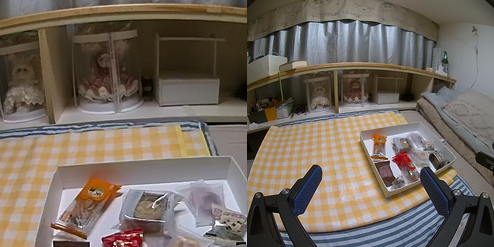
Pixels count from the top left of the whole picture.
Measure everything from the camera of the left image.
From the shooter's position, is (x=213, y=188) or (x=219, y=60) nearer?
(x=213, y=188)

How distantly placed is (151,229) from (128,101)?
1.479ft

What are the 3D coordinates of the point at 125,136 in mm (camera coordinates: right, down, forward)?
(5, 28, 628)

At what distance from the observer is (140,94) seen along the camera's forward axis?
0.825m

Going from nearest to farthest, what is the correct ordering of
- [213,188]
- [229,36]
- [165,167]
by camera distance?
[213,188], [165,167], [229,36]

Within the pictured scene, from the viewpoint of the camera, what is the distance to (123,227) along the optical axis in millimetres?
393

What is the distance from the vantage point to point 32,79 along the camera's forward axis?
2.521 feet

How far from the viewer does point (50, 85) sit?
2.269 ft

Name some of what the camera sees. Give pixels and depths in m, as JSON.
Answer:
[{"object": "white box", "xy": [238, 173], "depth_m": 0.454}]

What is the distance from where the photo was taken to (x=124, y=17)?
24.69 inches

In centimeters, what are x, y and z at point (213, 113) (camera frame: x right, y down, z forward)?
(23.0, -2.8, 72.8)

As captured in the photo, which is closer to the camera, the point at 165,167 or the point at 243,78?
the point at 165,167

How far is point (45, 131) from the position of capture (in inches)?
26.89

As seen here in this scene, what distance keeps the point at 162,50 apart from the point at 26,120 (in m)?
0.412

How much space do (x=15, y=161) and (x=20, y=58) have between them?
31.2 cm

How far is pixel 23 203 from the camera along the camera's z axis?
474 mm

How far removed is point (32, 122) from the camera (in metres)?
0.748

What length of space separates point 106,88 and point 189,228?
0.459 meters
